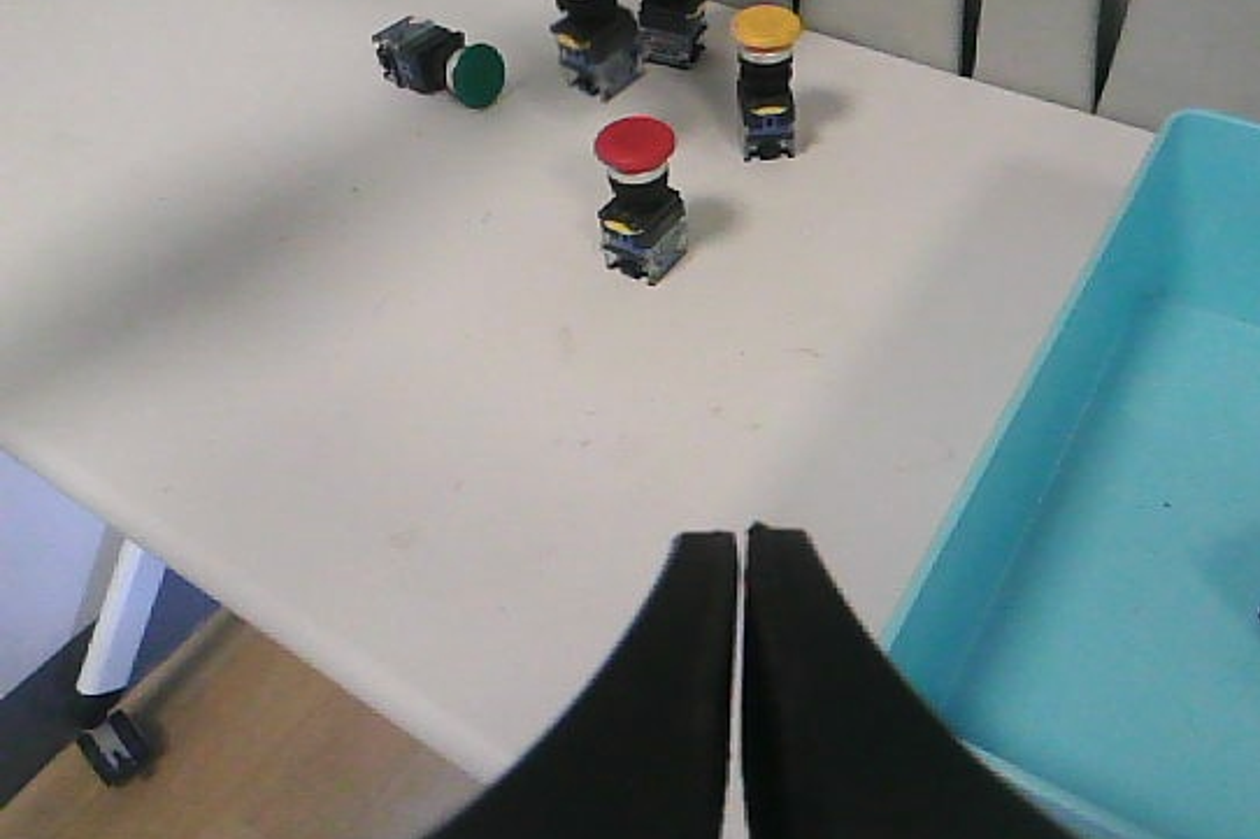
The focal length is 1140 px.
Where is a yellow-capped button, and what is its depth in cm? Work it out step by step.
Pixel: (761, 26)
Edge pixels: (733, 27), (800, 27)
Size in the image = 800 − 733 = 67 px
Actual size ≈ 3.6 cm
Distance from the camera = focal length × actual size ÷ size in the image = 1140 × 3.6 ÷ 67 = 61.3 cm
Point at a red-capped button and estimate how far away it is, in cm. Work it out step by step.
Pixel: (633, 145)
Edge pixels: (596, 145), (675, 145)
Size in the image = 675 − 596 = 79 px
Actual size ≈ 3.7 cm
Distance from the camera = focal length × actual size ÷ size in the image = 1140 × 3.7 ÷ 79 = 53.4 cm
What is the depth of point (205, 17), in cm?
77.6
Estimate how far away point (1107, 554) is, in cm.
45.5
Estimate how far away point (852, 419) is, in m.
0.518
